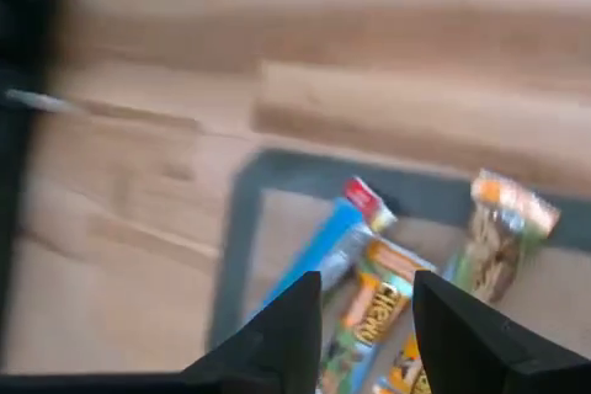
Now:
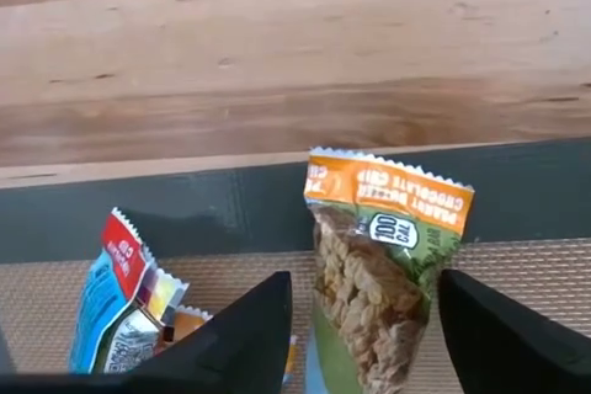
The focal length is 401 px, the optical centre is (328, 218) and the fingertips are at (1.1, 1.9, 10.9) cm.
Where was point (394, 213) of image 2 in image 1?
[515, 211]
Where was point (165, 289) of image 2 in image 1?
[384, 219]
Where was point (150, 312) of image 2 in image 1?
[372, 228]
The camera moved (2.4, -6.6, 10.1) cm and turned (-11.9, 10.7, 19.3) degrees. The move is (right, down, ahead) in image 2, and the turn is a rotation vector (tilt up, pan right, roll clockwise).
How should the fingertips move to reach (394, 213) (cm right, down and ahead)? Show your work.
In image 1: (515, 211)
Lens distortion: small
With the camera's turn undone = (515, 211) rotated by (11.9, -10.7, -19.3) degrees = (411, 82)
Disparity in y = 82 - 213 = -131 px
Pixels from centre = 82 - 218 = -136 px
Depth = (focal length * move down - pixels from centre * move ahead) / disparity = (401 * (-6.6) - (-136) * 10.1) / (-131) = (-2646.6 - (-1373.6)) / (-131) = -1273 / (-131) = 9.7 cm
Right of the camera = (x - centre x) * depth / focal length = (394 - 328) * 9.7 / 401 = 1.6 cm
Down from the camera = (y - centre y) * depth / focal length = (213 - 218) * 9.7 / 401 = -0.1 cm
From the fingertips = (right, down, depth) - fingertips = (1.6, -0.1, 9.7) - (1.1, 1.9, 10.9) = (0.5, -2.0, -1.2) cm
Between the fingers? no
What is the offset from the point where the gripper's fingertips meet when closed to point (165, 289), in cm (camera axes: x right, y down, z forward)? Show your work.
In image 1: (384, 219)
Lens distortion: small
With the camera's turn undone = (384, 219) rotated by (11.9, -10.7, -19.3) degrees = (293, 130)
Disparity in y = 130 - 289 = -159 px
Pixels from centre = 130 - 218 = -88 px
Depth = (focal length * move down - pixels from centre * move ahead) / disparity = (401 * (-6.6) - (-88) * 10.1) / (-159) = (-2646.6 - (-888.8)) / (-159) = -1757.8 / (-159) = 11.1 cm
Right of the camera = (x - centre x) * depth / focal length = (165 - 328) * 11.1 / 401 = -4.5 cm
Down from the camera = (y - centre y) * depth / focal length = (289 - 218) * 11.1 / 401 = 2.0 cm
From the fingertips = (right, down, depth) - fingertips = (-4.5, 2.0, 11.1) - (1.1, 1.9, 10.9) = (-5.6, 0.1, 0.2) cm
Between the fingers? no
